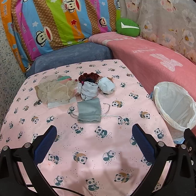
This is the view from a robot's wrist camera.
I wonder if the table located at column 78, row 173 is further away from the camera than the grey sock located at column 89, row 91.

No.

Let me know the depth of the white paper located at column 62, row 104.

32.6 centimeters.

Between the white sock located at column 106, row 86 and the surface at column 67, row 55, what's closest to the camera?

The white sock located at column 106, row 86.

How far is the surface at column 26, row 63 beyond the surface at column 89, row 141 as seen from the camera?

53.2 centimeters.

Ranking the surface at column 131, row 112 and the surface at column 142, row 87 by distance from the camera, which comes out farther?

The surface at column 142, row 87.

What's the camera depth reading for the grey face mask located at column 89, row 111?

28.2 centimeters.

